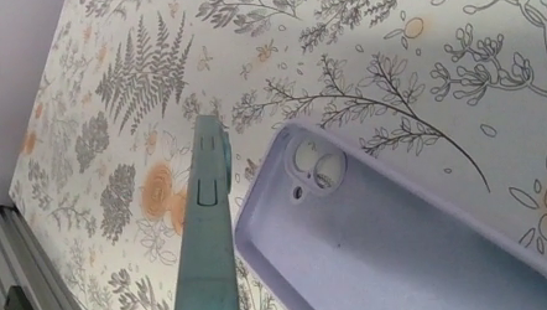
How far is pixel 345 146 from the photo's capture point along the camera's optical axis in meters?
0.241

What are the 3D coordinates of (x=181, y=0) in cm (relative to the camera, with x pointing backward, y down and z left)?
(-39.4, -11.4, 6.9)

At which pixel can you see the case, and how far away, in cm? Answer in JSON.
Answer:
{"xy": [406, 299], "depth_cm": 20.4}

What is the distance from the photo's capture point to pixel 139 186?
38.0 cm

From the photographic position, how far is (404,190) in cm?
21.7

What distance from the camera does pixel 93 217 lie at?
0.428 metres

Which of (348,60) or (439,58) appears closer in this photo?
(439,58)

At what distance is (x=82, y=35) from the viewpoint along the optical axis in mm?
542

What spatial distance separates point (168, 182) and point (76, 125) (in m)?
0.200

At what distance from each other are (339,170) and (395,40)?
60mm

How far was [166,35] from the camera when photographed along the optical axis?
0.400m

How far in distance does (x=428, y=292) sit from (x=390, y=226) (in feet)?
0.097

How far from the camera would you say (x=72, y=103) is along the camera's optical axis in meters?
0.521

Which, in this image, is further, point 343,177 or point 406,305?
point 343,177

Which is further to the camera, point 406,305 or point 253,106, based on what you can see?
point 253,106

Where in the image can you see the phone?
(208, 249)

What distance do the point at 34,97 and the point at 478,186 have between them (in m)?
0.612

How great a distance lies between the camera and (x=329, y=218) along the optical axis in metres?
0.240

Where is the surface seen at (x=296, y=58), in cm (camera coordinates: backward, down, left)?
(-28.4, -5.0, -1.1)
